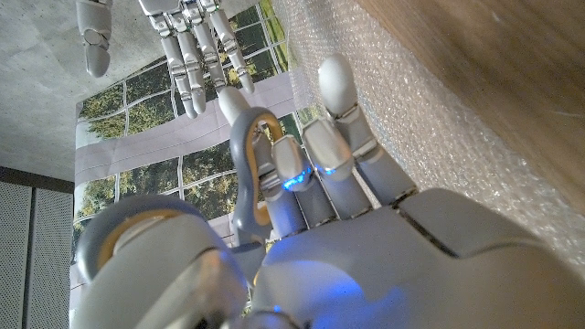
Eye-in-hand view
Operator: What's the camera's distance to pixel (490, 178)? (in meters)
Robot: 0.166
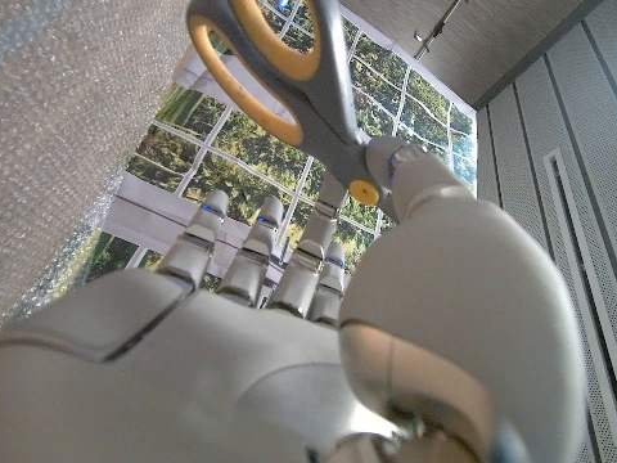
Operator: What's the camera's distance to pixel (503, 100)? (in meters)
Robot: 1.862
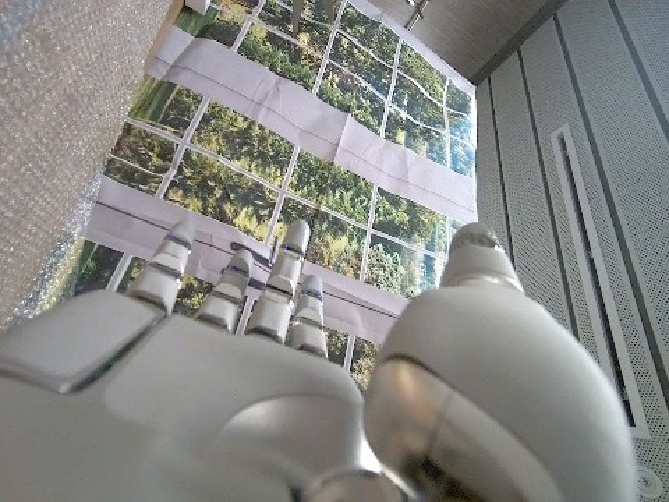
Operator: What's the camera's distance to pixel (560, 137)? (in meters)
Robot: 1.522
